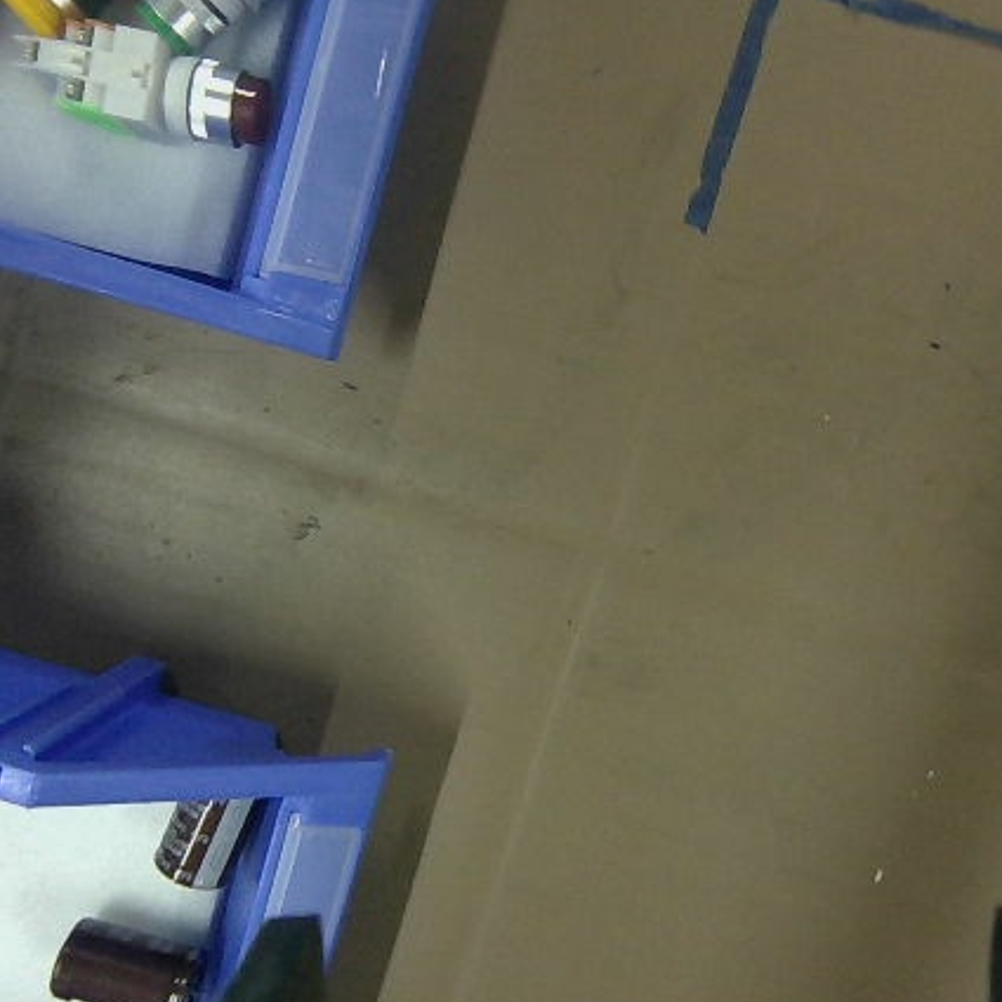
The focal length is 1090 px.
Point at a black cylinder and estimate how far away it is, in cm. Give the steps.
Pixel: (128, 970)
Edge pixels: (59, 954), (194, 987)
Size in the image = √((194 - 59)² + (987 - 954)²) = 139 px
Real size ≈ 5.3 cm
Depth = focal length · real size / size in the image = 1090 · 5.3 / 139 = 41.6 cm
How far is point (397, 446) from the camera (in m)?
0.45
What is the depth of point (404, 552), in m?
0.46
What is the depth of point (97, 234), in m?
0.41
